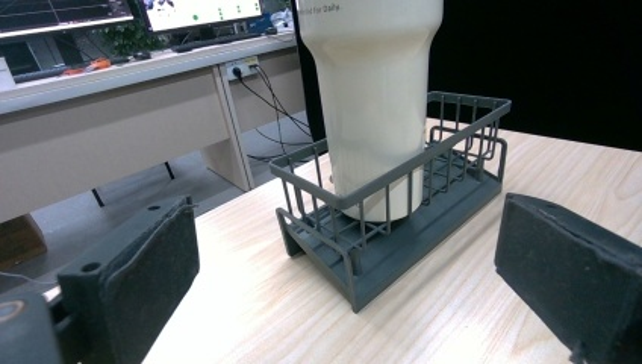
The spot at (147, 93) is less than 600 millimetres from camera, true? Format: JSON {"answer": false}
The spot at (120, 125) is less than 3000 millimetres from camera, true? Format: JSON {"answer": true}
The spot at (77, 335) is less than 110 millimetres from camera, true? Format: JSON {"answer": true}
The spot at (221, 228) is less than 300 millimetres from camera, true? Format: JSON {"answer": false}
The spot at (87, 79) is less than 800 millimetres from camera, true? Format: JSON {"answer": false}
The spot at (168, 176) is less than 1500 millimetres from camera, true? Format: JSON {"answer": false}
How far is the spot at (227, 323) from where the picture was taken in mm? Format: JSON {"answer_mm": 263}
